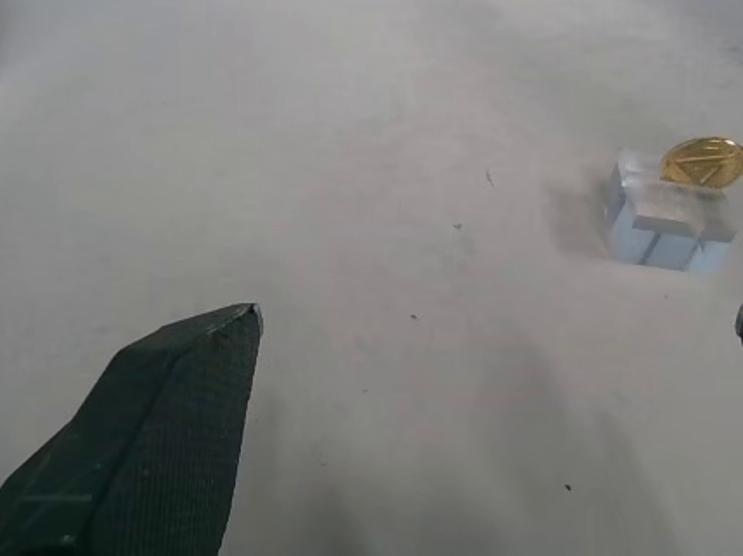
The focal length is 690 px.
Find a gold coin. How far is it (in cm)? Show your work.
Position in the image: (709, 163)
Edge pixels: (704, 137), (704, 186)
Size in the image = 186 − 137 = 49 px
Real size ≈ 1.3 cm
Depth = focal length × real size ÷ size in the image = 690 × 1.3 ÷ 49 = 18.3 cm
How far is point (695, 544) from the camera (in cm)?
13.2
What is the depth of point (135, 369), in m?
0.073
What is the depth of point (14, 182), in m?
0.176
